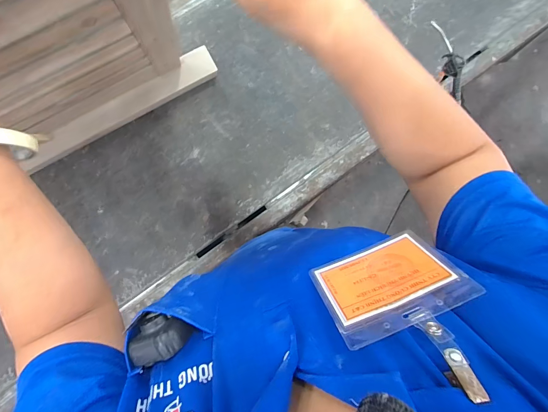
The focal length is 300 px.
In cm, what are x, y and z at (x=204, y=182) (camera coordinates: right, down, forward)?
(-18.1, -6.3, 78.4)

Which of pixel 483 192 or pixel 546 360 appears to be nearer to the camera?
pixel 546 360

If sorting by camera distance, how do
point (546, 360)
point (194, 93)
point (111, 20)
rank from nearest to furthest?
point (546, 360) < point (111, 20) < point (194, 93)

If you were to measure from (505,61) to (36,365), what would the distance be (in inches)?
86.21

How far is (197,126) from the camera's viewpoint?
806mm

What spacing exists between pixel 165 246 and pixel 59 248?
0.475 m

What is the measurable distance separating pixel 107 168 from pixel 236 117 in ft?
1.199

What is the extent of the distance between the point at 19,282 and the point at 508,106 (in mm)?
2123

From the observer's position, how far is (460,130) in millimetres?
308

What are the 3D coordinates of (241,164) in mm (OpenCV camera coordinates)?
(-86, -110, 793)

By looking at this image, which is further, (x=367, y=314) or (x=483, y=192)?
(x=483, y=192)

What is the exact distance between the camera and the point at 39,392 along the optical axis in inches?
9.98

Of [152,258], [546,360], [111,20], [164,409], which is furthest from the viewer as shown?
[152,258]

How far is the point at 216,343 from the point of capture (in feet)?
0.809

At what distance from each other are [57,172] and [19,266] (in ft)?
2.165

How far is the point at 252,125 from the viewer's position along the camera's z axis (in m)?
0.808

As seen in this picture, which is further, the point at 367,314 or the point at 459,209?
the point at 459,209

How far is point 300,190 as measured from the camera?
79.1cm

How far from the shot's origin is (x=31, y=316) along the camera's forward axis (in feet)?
0.958

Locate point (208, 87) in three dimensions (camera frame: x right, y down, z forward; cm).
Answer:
(-18.6, -33.5, 84.9)

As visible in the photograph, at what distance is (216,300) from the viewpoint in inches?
11.28

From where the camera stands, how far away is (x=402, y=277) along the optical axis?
23.9 cm

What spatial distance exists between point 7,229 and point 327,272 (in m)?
0.282
